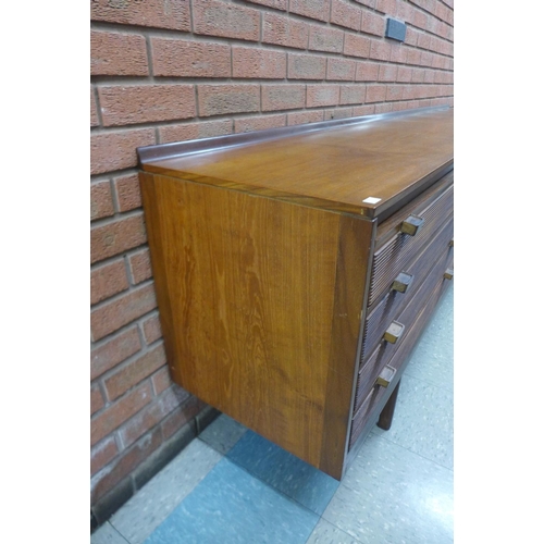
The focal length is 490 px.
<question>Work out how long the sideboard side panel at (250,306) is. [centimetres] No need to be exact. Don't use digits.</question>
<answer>Fifty-six centimetres</answer>
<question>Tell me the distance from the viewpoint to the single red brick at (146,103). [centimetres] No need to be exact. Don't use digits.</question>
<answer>Ninety-six centimetres</answer>
